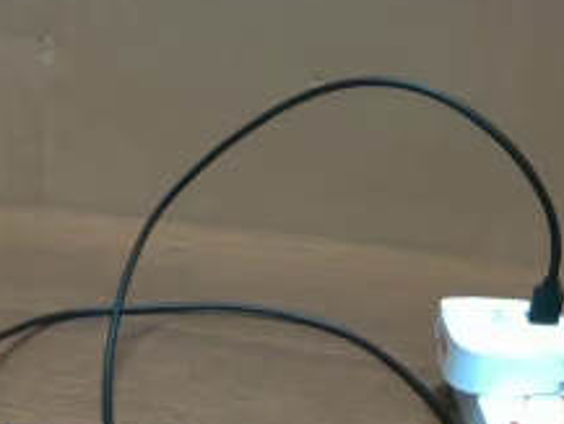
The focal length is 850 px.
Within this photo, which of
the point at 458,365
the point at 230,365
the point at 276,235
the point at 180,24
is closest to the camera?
the point at 458,365

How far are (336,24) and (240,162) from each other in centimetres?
11.8

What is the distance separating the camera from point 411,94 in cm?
59.9

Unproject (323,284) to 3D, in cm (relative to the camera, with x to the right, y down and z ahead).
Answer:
(2.7, 4.9, 56.5)

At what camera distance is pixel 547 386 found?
16.44 inches

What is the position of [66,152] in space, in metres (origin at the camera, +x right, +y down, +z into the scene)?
(-0.160, -0.044, 0.615)

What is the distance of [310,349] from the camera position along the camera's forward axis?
484 millimetres

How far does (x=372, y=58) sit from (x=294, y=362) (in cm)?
22.9

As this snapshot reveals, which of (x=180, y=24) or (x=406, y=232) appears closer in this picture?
(x=180, y=24)

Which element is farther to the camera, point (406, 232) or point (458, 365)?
point (406, 232)

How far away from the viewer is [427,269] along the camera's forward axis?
60.7cm

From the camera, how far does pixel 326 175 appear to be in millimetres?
620

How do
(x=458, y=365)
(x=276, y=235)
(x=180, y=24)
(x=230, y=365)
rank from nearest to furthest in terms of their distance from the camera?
(x=458, y=365)
(x=230, y=365)
(x=180, y=24)
(x=276, y=235)

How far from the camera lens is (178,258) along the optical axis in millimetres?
573

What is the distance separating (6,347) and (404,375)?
219mm

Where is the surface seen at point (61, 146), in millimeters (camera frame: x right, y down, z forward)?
(-163, -48, 615)

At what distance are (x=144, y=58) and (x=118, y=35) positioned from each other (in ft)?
0.078

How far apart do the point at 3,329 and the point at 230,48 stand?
0.813ft

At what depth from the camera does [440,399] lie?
454 millimetres

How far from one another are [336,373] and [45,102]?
0.971ft

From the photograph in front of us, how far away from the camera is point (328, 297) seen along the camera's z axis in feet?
1.791

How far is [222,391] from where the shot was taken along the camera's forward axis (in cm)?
43.5
